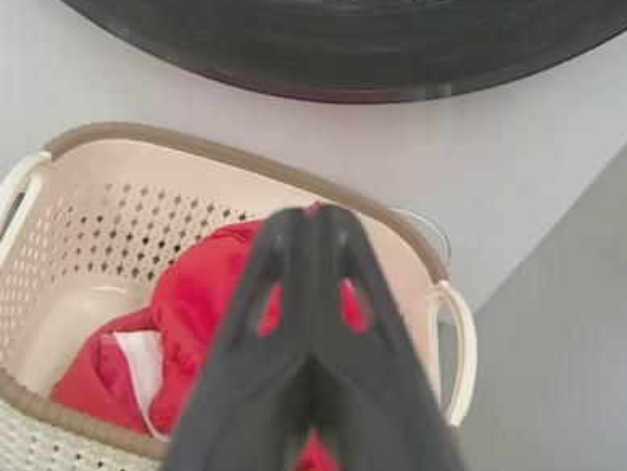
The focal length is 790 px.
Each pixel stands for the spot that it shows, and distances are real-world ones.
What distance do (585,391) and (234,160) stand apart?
0.434m

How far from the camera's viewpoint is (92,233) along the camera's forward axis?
1.874 feet

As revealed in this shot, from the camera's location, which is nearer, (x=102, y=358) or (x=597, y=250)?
(x=102, y=358)

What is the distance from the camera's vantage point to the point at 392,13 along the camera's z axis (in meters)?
0.476

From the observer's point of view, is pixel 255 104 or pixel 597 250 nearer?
pixel 255 104

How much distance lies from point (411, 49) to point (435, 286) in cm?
19.2

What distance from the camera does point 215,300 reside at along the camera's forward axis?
1.708 ft

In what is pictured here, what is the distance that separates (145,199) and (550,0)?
1.021 feet

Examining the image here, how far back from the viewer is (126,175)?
555mm

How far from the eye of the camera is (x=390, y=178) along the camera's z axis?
1.973 feet

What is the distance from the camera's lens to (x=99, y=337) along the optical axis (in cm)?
51.8

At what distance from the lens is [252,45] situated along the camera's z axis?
49.5 centimetres

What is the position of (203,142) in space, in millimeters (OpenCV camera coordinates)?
(-79, -67, 560)

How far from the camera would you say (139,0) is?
1.570 ft

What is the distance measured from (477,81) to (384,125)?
96 millimetres

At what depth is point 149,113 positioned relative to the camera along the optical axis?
56.3 cm

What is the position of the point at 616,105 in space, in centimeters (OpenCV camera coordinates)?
(20.3, -8.7, 51.7)

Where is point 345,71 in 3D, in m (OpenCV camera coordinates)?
(0.021, -0.106, 0.497)

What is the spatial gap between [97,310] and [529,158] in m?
0.337
